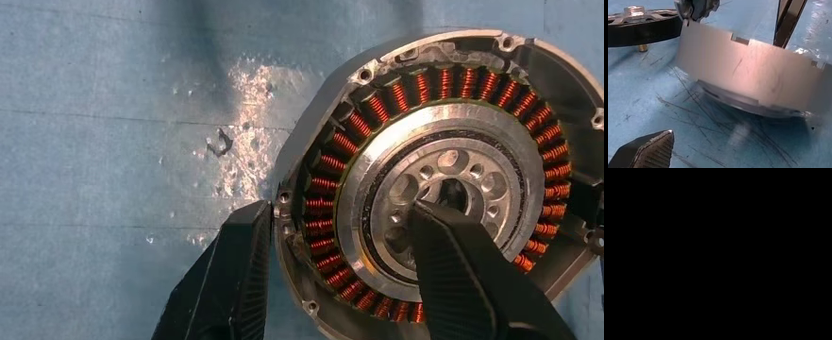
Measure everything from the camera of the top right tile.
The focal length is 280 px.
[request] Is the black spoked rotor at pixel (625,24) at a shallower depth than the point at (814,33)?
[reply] yep
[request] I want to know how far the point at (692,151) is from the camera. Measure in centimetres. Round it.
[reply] roughly 16 cm
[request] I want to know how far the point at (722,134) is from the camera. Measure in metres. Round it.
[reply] roughly 0.17 m
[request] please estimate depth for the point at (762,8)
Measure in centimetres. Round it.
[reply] roughly 33 cm
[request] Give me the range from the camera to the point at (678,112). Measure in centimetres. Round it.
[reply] roughly 18 cm
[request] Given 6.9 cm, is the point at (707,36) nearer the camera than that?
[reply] nope
